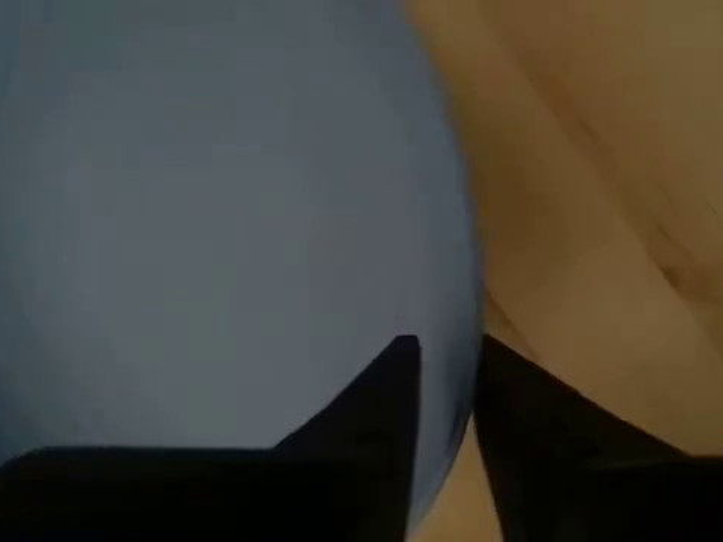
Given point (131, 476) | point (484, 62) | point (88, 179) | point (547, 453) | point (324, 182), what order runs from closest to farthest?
point (131, 476) → point (547, 453) → point (484, 62) → point (324, 182) → point (88, 179)

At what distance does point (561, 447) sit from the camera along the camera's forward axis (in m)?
0.059

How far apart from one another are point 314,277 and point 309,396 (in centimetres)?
4.4

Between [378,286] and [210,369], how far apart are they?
0.075 meters

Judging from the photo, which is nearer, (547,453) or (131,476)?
(131,476)

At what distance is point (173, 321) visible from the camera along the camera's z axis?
19.1 centimetres

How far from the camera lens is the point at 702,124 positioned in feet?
0.419

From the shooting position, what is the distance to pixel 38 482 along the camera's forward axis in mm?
36

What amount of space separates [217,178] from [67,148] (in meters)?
0.058

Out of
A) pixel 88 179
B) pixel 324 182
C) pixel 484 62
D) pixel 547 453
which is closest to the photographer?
pixel 547 453

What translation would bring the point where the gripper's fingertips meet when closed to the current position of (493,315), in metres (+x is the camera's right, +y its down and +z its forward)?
(0.023, -0.005, 0.051)

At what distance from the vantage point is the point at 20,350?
21.0 centimetres

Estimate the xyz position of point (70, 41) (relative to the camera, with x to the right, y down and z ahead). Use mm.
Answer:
(-95, -75, 169)

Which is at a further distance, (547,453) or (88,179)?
(88,179)

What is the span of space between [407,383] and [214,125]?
121mm

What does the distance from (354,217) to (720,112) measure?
0.111 meters

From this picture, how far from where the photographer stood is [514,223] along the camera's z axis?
149mm

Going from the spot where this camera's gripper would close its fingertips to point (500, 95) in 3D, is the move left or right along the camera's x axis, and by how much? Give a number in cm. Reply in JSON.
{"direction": "right", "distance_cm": 2.0}

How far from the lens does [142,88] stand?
0.549 feet

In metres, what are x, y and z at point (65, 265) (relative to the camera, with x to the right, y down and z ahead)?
(-0.112, -0.002, 0.196)

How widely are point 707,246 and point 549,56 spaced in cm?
7.3

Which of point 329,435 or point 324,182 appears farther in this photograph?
point 324,182

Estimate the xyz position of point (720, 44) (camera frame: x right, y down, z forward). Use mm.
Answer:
(97, -61, 122)

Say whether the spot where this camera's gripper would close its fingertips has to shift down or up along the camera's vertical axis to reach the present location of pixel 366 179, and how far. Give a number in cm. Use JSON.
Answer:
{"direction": "up", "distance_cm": 5.0}

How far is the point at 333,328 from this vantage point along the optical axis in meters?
0.173

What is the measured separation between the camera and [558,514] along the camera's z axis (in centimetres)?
6.0

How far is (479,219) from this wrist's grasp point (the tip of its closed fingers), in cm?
5.9
